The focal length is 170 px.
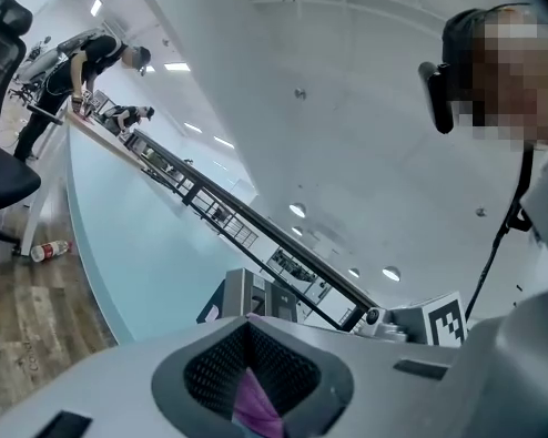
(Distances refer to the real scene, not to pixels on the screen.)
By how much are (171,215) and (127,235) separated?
38.6 centimetres

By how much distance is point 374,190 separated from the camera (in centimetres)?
365.7

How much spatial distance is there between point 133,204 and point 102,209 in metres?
0.16

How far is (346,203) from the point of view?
15.077 feet

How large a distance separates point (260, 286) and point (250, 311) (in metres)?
0.04

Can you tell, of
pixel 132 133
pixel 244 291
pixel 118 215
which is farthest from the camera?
pixel 132 133

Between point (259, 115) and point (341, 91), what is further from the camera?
point (259, 115)

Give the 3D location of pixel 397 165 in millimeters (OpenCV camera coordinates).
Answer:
(2399, -1039, 2870)

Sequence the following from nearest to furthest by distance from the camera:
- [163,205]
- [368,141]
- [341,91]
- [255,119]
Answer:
[163,205]
[341,91]
[368,141]
[255,119]

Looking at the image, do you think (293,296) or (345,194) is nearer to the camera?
(293,296)

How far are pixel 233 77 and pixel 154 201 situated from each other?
9.301 ft

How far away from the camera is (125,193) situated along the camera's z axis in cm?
37.9

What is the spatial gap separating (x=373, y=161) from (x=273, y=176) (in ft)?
10.02

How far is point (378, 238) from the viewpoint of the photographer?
4779 mm

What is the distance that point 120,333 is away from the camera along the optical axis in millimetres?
101

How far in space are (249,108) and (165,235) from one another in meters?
3.49

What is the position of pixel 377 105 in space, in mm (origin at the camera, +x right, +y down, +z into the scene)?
(1713, -1827, 2275)

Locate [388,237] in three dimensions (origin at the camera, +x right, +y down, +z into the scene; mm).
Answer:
(3363, 505, 4478)

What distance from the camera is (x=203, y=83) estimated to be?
2.07 m

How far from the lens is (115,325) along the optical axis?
103mm

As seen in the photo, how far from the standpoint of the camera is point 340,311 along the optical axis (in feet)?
24.50

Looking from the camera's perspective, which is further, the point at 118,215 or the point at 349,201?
the point at 349,201

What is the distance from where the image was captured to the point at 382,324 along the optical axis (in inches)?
5.56
